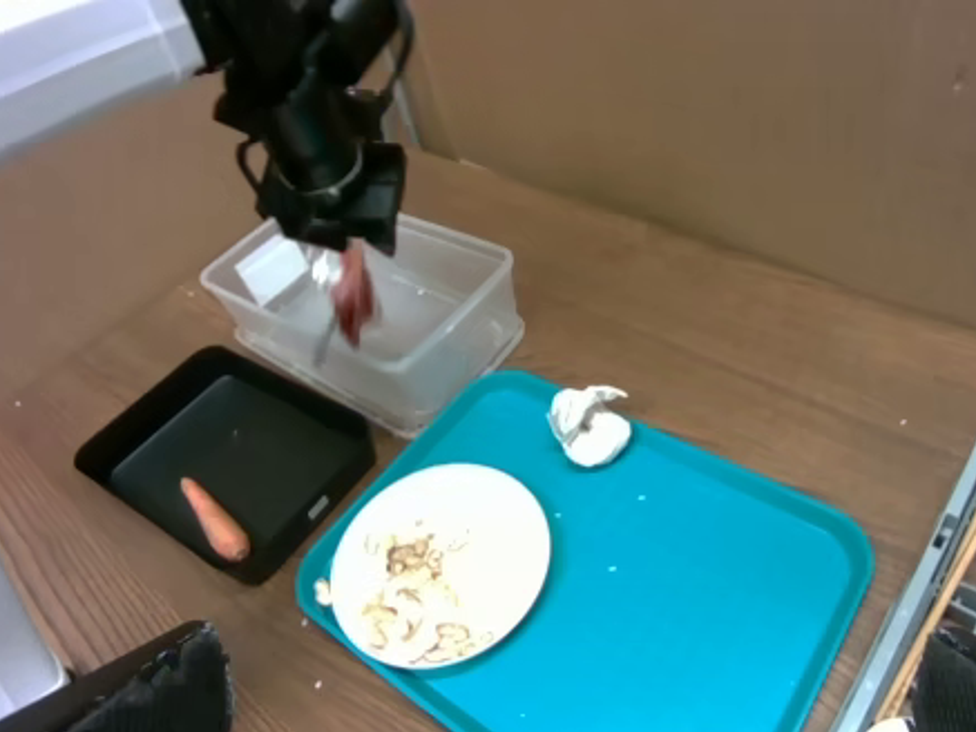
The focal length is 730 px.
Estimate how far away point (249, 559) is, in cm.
62.6
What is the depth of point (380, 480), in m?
0.676
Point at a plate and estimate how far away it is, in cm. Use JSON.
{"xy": [445, 547], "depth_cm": 62.0}
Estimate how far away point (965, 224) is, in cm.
64.9
